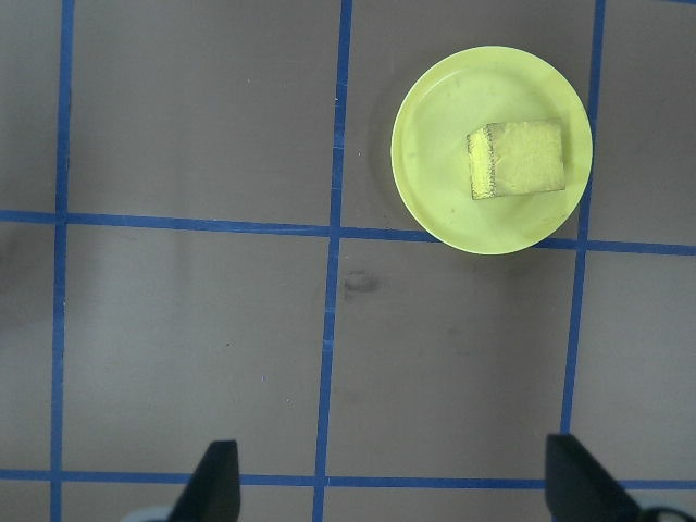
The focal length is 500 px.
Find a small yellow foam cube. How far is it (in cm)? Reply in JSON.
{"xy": [519, 160], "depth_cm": 40.9}
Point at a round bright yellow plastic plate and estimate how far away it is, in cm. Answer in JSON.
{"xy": [435, 185], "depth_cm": 46.5}
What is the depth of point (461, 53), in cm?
44.7
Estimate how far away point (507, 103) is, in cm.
46.4
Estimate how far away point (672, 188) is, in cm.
48.5
